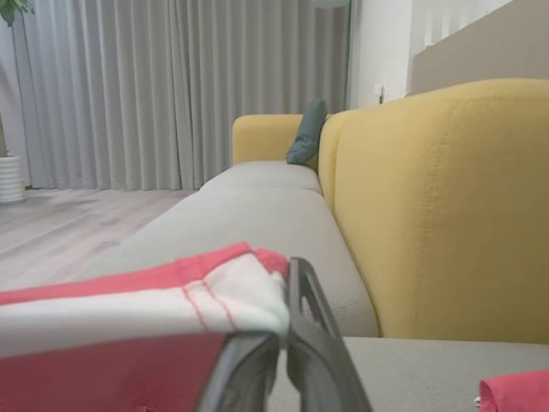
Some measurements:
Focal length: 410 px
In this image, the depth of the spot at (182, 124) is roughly 3.88 m.
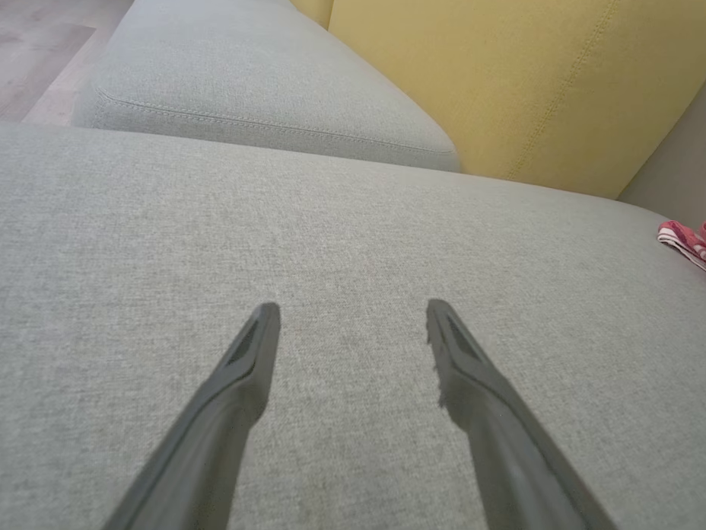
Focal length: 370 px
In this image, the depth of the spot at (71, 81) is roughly 1.21 m.
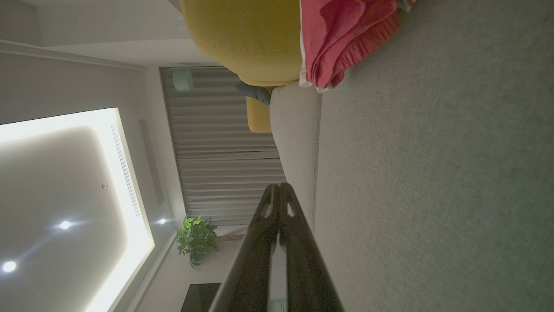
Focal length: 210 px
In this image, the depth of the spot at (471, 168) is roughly 0.11 m.
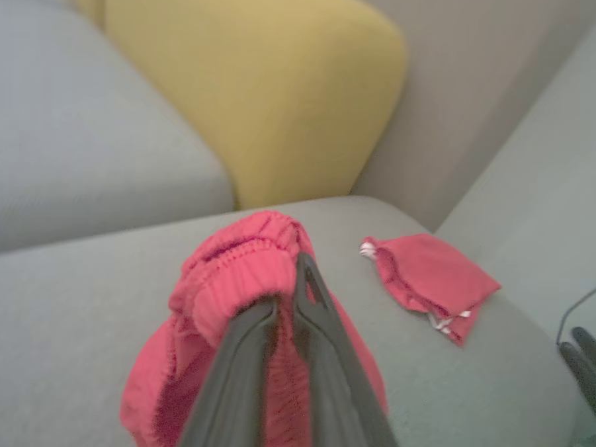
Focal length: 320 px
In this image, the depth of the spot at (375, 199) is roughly 0.77 m.
